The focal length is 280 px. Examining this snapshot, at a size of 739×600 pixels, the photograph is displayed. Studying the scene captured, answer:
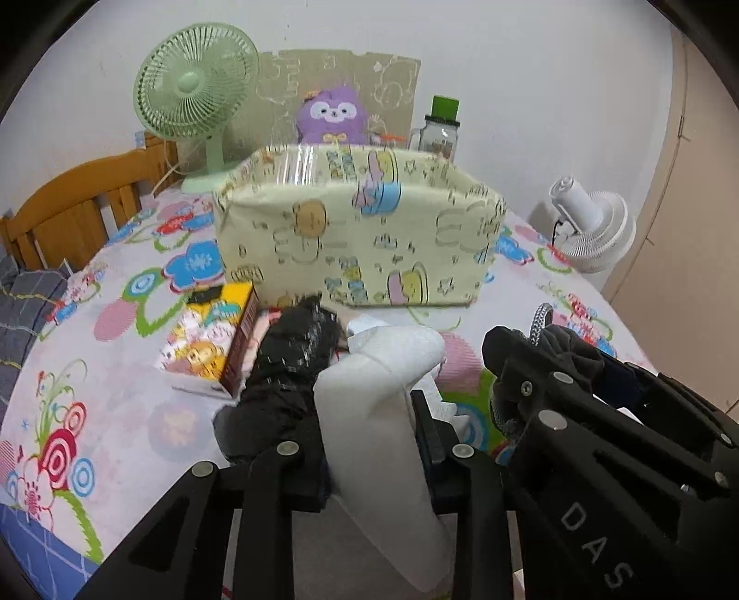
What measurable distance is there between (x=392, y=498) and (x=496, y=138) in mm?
805

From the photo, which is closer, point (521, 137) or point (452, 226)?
point (452, 226)

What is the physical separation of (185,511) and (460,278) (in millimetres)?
214

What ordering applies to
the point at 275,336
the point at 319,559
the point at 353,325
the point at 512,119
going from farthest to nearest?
the point at 512,119 → the point at 353,325 → the point at 275,336 → the point at 319,559

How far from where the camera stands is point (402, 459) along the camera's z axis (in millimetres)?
70

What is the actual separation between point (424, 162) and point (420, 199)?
156mm

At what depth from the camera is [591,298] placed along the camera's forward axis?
283 millimetres

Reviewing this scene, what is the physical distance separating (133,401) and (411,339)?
0.185m

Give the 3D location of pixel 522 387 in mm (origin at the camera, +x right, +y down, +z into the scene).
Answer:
(52, 23, 88)

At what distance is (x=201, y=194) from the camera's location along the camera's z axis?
0.401 m

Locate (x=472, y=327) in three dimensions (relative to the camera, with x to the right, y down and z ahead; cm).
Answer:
(8.0, 0.5, 21.9)

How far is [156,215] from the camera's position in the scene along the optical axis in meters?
0.339

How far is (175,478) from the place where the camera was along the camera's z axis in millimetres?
110

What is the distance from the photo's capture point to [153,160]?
42.4 centimetres

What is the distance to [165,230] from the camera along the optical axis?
0.302 metres

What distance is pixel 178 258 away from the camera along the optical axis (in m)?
0.255

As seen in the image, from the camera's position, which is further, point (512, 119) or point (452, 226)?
point (512, 119)

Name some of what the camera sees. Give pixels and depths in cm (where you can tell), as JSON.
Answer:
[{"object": "floral tablecloth", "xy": [116, 369]}, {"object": "snack box", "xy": [213, 342], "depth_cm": 14.3}, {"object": "black sock", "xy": [296, 356], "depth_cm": 12.9}, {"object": "white sock", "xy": [379, 383], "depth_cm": 8.1}, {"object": "yellow fabric bin", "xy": [360, 231], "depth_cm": 16.8}]
